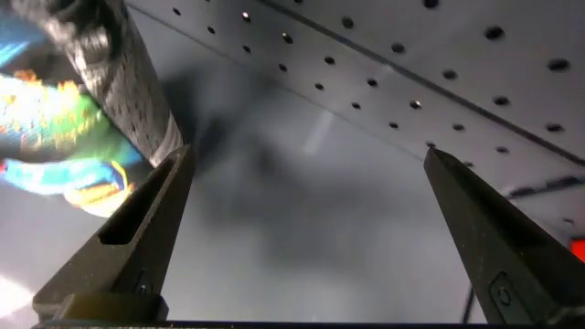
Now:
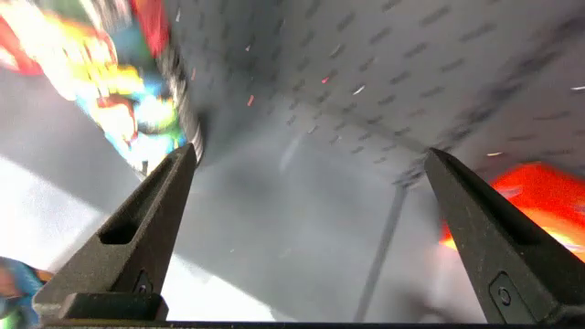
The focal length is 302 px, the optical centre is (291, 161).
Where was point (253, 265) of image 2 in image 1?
out of view
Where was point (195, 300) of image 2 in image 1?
out of view
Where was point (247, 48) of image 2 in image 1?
out of view
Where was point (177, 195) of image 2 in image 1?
on the gripper
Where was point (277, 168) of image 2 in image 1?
[289, 160]
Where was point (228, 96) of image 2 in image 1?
[203, 31]
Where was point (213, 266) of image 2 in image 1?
out of view
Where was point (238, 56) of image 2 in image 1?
out of view
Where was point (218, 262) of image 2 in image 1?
out of view
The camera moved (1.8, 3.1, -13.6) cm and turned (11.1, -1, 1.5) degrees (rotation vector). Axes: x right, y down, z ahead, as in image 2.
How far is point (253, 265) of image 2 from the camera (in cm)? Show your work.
Match in image 1: out of view, so can't triangulate
Depth ≈ 27.8 cm
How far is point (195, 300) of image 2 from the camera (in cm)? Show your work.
Match in image 1: out of view, so can't triangulate
Depth ≈ 25.7 cm
